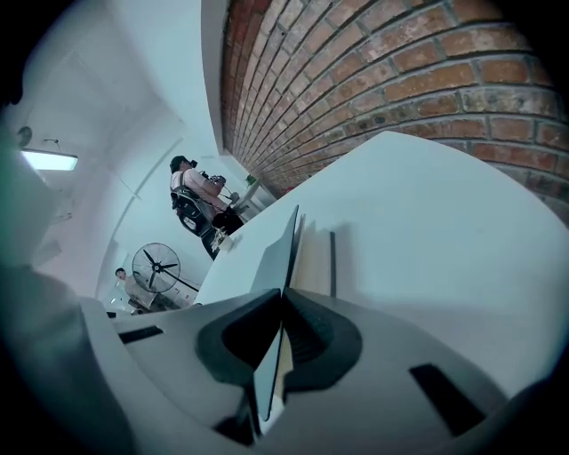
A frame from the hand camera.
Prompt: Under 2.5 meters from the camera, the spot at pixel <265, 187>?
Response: yep

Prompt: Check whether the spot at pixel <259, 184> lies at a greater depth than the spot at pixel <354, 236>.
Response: yep

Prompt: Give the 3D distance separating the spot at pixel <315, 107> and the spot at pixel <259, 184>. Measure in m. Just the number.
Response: 1.36

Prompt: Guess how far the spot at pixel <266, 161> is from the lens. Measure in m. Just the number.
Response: 1.19

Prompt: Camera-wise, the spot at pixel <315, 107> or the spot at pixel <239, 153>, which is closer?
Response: spot at pixel <315, 107>

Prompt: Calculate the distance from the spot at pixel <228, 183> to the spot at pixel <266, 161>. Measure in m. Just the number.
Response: 1.21

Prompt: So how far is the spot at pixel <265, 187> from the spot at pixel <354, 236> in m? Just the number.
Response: 1.74

